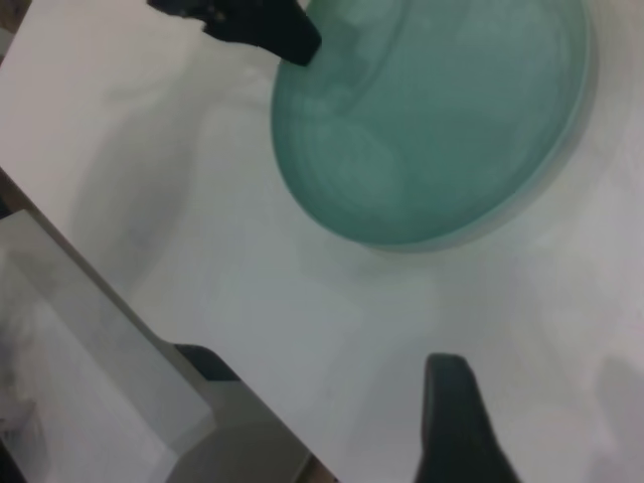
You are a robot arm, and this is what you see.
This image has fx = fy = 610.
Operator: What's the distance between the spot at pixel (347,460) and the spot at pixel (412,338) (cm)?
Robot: approximately 8 centimetres
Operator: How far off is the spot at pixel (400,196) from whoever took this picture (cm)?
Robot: approximately 37 centimetres
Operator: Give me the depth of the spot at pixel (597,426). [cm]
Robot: approximately 30 centimetres
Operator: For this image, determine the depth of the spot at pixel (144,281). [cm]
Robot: approximately 49 centimetres
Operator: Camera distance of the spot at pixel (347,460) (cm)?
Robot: approximately 36 centimetres
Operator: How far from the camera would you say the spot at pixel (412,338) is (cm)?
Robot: approximately 36 centimetres
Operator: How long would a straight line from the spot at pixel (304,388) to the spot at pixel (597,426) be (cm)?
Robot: approximately 17 centimetres
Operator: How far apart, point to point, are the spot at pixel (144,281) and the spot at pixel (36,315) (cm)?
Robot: approximately 81 centimetres
